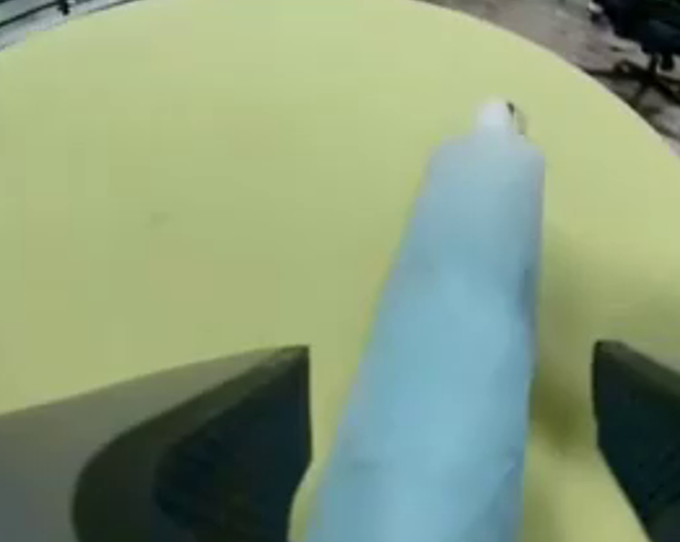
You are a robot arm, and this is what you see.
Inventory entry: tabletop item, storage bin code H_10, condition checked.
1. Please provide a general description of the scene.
A long, light blue object with a white tip lies on a rounded, yellowish-green tabletop. Two dark gripper fingers are visible on either side of it in the foreground. Part of a dark chair and the floor can be seen beyond the edge of the table.
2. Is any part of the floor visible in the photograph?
Yes, it is.
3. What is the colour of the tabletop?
Yellowish green
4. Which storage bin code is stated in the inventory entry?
The stated storage bin code is H_10.
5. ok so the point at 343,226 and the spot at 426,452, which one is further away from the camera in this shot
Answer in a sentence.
Comparing the spot at 426,452 and the point at 343,226, the more distant object is the point at 343,226.
